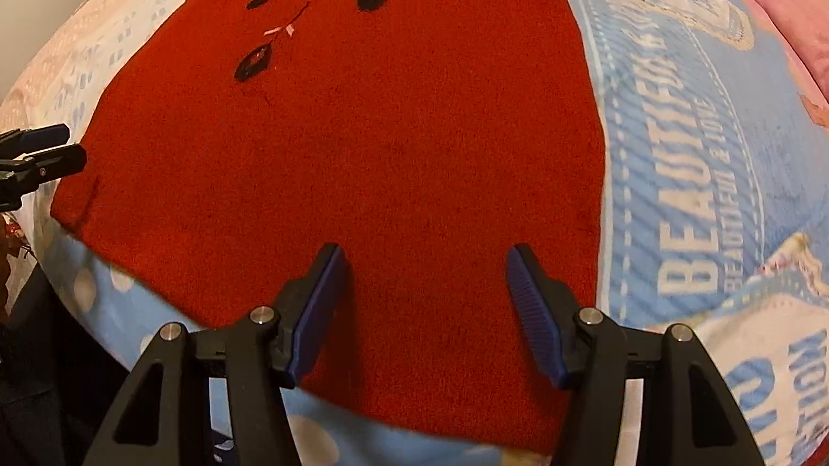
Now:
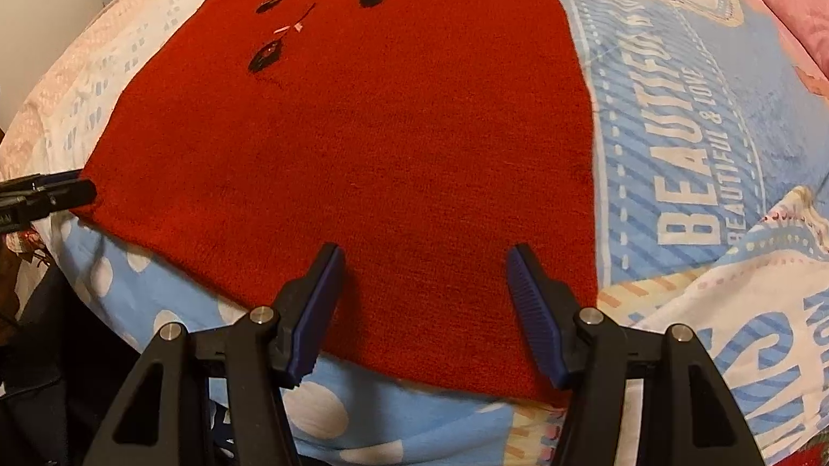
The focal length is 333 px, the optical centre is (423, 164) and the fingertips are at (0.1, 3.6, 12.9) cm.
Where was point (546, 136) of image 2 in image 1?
[554, 177]
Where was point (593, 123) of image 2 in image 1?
[603, 162]
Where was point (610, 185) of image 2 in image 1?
[616, 232]
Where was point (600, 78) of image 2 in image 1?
[612, 109]
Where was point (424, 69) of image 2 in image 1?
[426, 88]
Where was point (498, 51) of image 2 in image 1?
[506, 70]
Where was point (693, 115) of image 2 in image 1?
[702, 153]
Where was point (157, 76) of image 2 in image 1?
[142, 74]
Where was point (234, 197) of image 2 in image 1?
[220, 226]
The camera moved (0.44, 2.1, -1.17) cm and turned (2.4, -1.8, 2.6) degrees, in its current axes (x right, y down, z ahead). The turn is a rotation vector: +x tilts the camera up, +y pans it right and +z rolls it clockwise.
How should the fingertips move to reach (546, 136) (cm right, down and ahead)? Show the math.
Match in image 1: (554, 177)
Lens distortion: small
With the camera's turn undone = (554, 177) rotated by (-2.4, 1.8, -2.6) degrees = (567, 185)
Disparity in y = 185 - 136 = 49 px
Pixels from centre = 185 - 164 = 21 px
Depth = (focal length * move down - pixels from centre * move ahead) / disparity = (333 * 2.1 - 21 * (-1.17)) / 49 = (699.3 - (-24.57)) / 49 = 723.87 / 49 = 14.8 cm
Right of the camera: about 5.8 cm
Down from the camera: about -1.3 cm
From the fingertips = (right, down, depth) - fingertips = (5.8, -1.3, 14.8) - (0.1, 3.6, 12.9) = (5.7, -4.9, 1.9) cm
Between the fingers? no
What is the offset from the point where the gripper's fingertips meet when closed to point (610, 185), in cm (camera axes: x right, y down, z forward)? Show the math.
Match in image 1: (616, 232)
Lens distortion: too large to triangulate
Estimated depth: about 13.6 cm
Right of the camera: about 8.7 cm
Down from the camera: about 0.9 cm
From the fingertips = (right, down, depth) - fingertips = (8.7, 0.9, 13.6) - (0.1, 3.6, 12.9) = (8.6, -2.7, 0.7) cm
Between the fingers? no
